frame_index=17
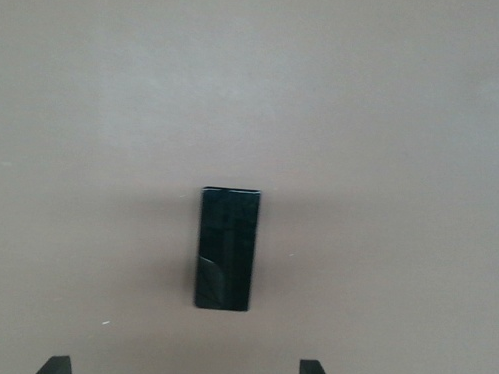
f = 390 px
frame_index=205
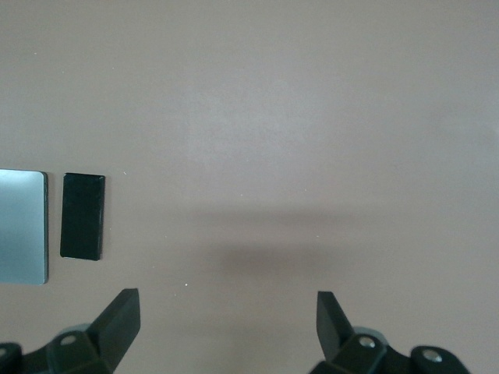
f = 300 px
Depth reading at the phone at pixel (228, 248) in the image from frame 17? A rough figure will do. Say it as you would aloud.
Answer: Forty-nine centimetres.
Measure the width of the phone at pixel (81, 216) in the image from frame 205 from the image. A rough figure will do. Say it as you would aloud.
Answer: Eight centimetres.
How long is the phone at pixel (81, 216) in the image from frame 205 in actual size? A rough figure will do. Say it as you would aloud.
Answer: Fifteen centimetres.
